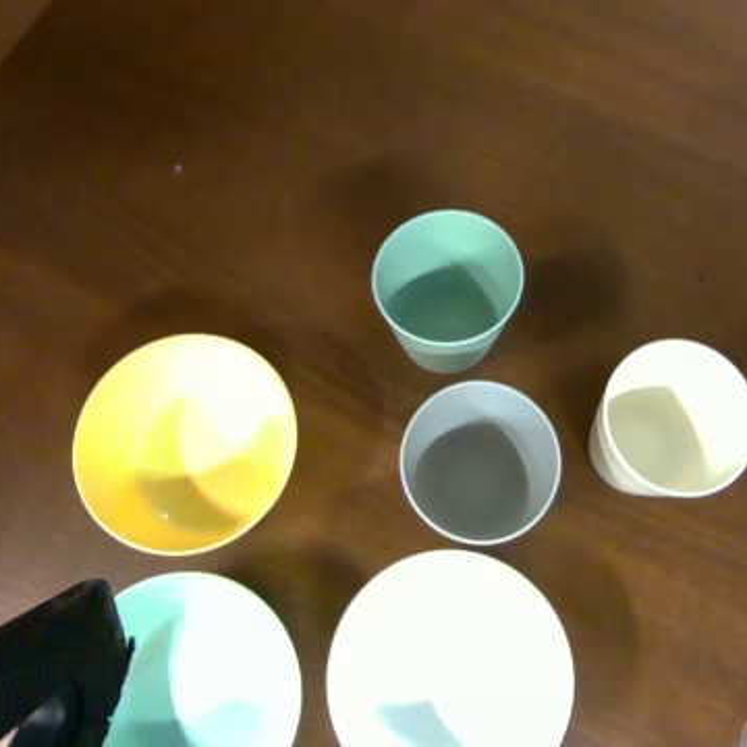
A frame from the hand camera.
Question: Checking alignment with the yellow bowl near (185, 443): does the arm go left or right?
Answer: left

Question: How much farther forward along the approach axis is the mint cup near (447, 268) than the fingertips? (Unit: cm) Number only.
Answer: 31.8

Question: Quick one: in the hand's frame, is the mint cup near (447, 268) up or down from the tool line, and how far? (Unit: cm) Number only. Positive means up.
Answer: -4.8

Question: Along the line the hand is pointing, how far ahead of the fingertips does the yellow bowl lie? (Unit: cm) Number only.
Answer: 27.1

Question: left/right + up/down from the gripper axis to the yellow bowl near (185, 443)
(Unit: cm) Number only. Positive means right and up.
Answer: (-15.9, -14.0)

